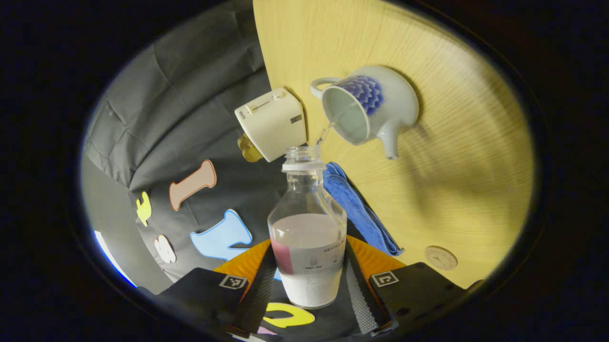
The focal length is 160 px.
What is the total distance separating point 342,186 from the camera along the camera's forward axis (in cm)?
43.5

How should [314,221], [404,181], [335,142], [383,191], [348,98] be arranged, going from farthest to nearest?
[335,142]
[383,191]
[404,181]
[348,98]
[314,221]

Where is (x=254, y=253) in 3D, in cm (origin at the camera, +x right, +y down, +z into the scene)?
(-4.1, 7.5, 10.2)

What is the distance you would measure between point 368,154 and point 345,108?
0.496ft

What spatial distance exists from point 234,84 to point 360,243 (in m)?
0.758

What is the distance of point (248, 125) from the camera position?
1.075ft

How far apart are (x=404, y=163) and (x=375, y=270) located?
0.171m

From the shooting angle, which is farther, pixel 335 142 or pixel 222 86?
pixel 222 86

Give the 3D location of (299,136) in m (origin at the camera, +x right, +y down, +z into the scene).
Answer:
(-0.017, -0.134, 0.478)

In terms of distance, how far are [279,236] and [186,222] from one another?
27.52 inches

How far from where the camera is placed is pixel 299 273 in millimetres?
91

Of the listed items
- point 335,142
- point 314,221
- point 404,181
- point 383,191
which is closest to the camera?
point 314,221

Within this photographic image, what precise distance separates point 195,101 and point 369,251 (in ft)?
2.558

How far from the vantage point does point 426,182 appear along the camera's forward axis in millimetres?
157

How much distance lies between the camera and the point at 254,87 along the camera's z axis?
572 millimetres

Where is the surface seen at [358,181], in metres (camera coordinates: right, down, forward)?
(0.136, 0.023, 0.364)

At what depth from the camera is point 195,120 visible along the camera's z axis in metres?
0.551

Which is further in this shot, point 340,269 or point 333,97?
point 333,97

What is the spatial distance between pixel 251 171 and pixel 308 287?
53.0cm

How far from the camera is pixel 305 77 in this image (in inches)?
9.81

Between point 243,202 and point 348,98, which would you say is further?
point 243,202

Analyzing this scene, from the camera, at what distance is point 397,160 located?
195mm

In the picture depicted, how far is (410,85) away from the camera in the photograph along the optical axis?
0.288ft
